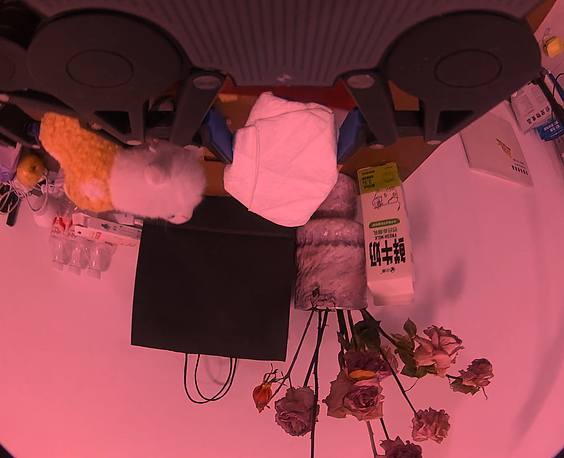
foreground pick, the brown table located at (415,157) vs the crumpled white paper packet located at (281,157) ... The crumpled white paper packet
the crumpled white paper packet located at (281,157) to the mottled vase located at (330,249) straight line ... 11.1 in
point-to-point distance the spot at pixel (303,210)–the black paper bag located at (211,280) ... 10.3 in
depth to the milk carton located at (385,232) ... 15.6 in
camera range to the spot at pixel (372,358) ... 11.9 in
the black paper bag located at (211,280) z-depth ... 15.5 in
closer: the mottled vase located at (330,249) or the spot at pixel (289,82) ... The spot at pixel (289,82)
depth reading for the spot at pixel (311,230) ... 16.9 in
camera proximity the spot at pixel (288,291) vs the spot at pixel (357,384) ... The spot at pixel (357,384)
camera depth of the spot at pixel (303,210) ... 7.4 in
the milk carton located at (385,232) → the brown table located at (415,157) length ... 5.6 in
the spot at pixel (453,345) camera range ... 10.4 in
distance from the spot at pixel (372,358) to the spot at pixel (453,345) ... 4.5 in
